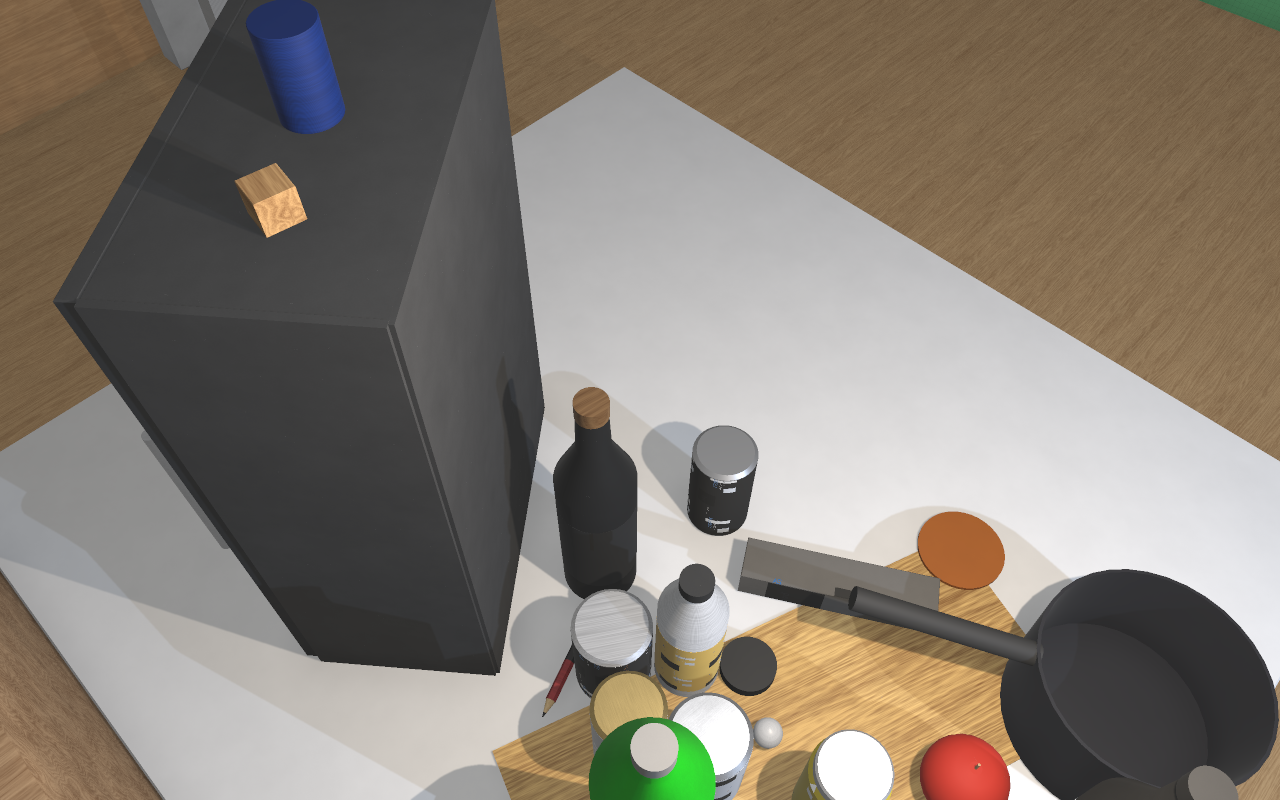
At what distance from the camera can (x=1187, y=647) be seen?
0.929 metres

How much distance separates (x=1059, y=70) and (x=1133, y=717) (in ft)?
7.032

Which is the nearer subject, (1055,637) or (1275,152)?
(1055,637)

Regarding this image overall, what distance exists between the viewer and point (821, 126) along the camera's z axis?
96.45 inches

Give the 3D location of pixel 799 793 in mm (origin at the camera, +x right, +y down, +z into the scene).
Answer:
(137, 339, 836)

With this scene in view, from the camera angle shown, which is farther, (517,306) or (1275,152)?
(1275,152)

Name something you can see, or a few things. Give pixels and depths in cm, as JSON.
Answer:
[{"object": "cylinder", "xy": [296, 65], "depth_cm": 58.2}, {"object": "coaster", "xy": [961, 550], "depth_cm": 103.2}]

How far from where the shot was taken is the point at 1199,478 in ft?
3.593

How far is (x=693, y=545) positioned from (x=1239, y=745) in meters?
0.528

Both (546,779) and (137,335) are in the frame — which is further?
(546,779)

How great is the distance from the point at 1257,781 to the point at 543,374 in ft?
4.268

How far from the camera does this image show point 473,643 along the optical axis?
890mm

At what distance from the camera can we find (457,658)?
3.034 ft

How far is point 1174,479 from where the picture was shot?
1094mm

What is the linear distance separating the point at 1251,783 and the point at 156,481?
164.0 cm

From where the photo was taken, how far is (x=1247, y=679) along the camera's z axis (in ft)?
2.840

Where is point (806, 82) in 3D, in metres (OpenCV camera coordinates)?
(0.438, -0.835, 2.555)

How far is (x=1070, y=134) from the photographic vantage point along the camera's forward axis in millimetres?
2440
